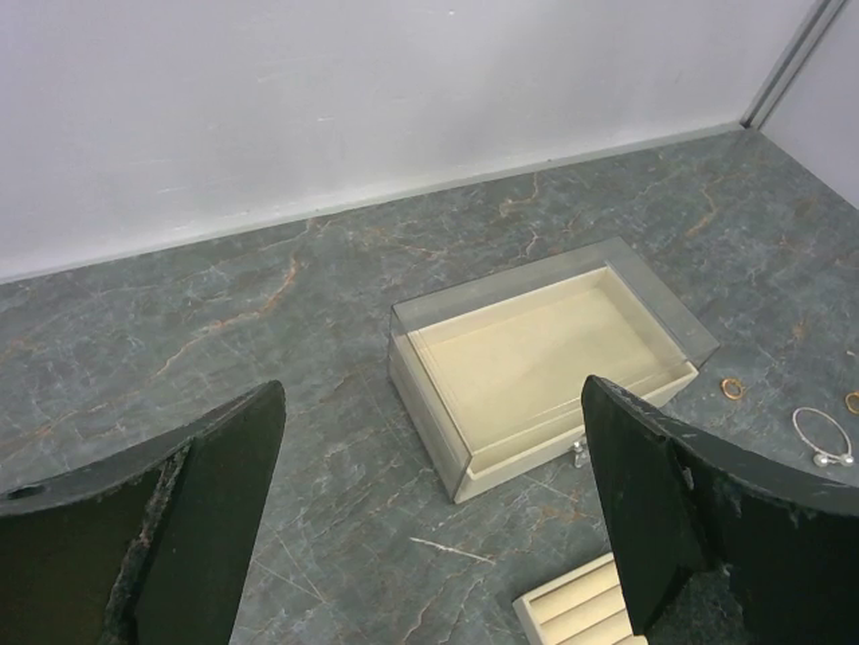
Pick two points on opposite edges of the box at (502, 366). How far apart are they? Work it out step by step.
Actual span ≈ 24.8 cm
Edge pixels: (409, 413), (664, 287)
Span in pixels = sqrt((664 - 409)^2 + (413 - 287)^2) = 284 px
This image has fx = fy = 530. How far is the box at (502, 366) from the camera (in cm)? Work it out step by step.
Depth = focal length * actual span / span in pixels = 530 * 24.8 / 284 = 46.3 cm
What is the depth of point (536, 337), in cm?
48.4
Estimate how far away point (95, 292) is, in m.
0.51
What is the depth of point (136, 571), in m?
0.08
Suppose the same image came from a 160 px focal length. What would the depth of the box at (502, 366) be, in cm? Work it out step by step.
Depth = focal length * actual span / span in pixels = 160 * 24.8 / 284 = 14.0 cm
